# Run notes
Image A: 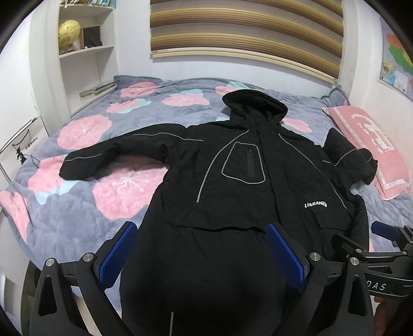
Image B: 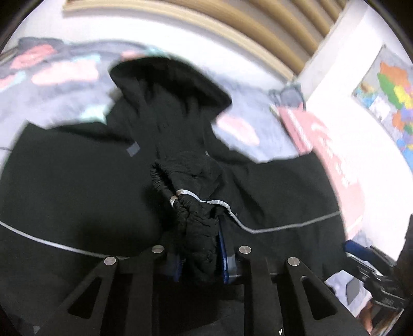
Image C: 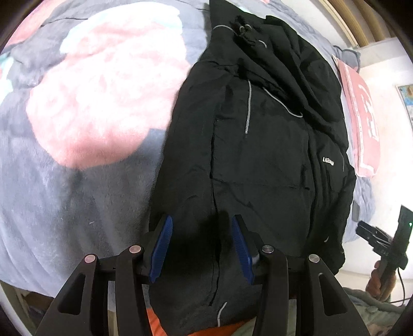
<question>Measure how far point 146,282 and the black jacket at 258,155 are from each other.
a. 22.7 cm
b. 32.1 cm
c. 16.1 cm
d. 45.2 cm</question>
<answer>c.</answer>
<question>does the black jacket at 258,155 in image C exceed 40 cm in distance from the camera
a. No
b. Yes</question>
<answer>a.</answer>
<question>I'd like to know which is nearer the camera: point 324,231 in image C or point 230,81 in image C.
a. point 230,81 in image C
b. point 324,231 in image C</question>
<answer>a.</answer>
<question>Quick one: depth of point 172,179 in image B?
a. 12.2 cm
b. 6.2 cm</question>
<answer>a.</answer>
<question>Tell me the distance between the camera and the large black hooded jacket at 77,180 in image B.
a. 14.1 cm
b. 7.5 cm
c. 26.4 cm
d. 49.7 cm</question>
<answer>a.</answer>
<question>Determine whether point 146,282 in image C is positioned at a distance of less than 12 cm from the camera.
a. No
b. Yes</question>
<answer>b.</answer>
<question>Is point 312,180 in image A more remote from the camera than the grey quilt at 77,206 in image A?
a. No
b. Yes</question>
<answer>b.</answer>
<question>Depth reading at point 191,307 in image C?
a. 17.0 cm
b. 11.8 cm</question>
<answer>b.</answer>
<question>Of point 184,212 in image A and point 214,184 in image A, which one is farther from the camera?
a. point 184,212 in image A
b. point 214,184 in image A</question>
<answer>b.</answer>
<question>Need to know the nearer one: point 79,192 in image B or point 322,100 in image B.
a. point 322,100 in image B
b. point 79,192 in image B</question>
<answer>b.</answer>
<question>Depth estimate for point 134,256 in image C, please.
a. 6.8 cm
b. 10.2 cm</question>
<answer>a.</answer>
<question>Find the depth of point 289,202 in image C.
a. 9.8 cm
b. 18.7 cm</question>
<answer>b.</answer>
